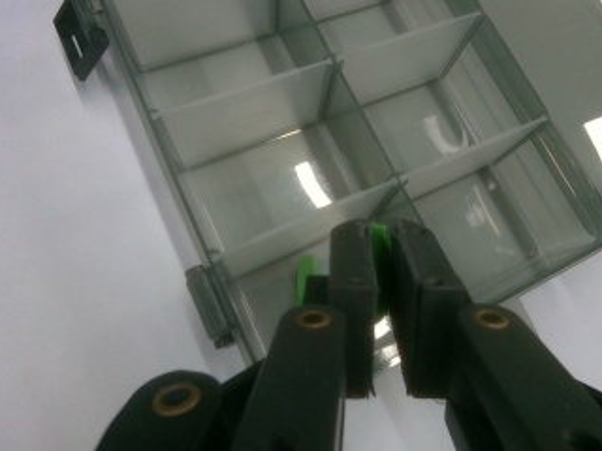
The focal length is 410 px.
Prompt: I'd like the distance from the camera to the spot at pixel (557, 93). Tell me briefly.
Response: Close to 7.5in.

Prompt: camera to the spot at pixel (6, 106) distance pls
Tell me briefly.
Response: Depth: 6.7in.

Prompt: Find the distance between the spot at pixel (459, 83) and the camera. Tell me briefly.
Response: Around 7.4in.

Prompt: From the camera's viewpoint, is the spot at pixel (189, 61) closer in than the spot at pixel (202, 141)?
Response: No.

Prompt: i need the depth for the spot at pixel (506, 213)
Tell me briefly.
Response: Roughly 6.8in.

